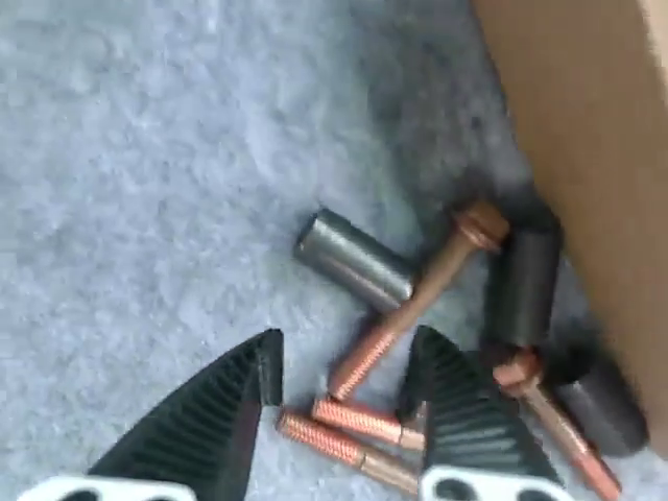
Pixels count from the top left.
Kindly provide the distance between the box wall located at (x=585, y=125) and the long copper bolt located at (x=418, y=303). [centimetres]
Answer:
7.2 centimetres
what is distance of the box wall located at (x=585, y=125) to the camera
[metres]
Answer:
0.108 metres
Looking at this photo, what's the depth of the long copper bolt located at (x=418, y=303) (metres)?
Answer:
0.155 metres
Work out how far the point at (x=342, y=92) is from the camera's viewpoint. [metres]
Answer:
0.153 metres
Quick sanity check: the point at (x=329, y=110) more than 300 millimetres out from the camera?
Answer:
No
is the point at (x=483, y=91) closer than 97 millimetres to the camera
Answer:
No
